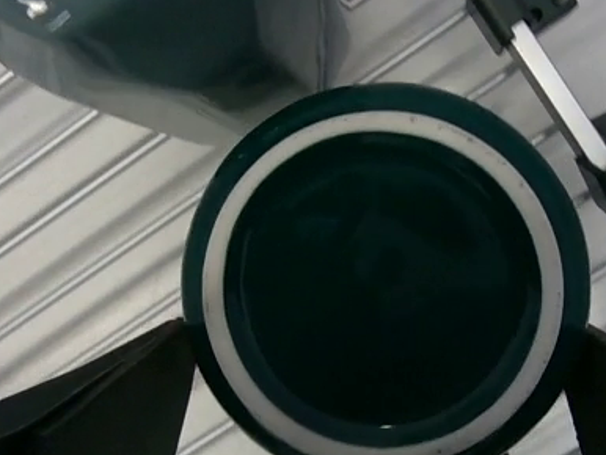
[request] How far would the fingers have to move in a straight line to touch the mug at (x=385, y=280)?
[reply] around 2.5 centimeters
